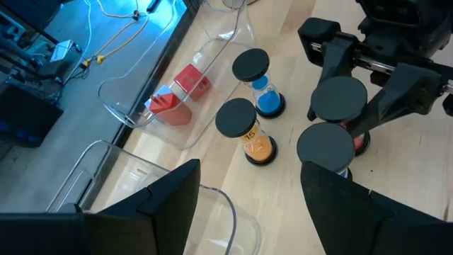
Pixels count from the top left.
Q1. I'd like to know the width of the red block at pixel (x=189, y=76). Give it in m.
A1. About 0.043 metres

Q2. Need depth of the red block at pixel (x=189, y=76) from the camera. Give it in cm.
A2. About 42.1 centimetres

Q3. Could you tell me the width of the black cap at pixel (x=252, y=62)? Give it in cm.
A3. About 4.6 centimetres

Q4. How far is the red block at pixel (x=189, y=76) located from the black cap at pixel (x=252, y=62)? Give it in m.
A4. About 0.178 metres

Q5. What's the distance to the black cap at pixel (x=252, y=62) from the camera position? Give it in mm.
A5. About 276 millimetres

